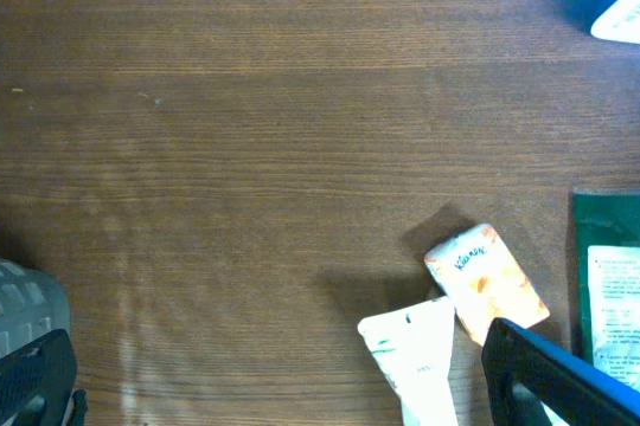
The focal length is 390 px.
Q: How far across, left or right, is the tube at (407, 335) from the jaws? Measure in cm.
A: 9.5 cm to the right
Q: Along the approach axis, how far is the tube at (407, 335) ahead of the jaws? Measure in cm.
A: approx. 13.0 cm
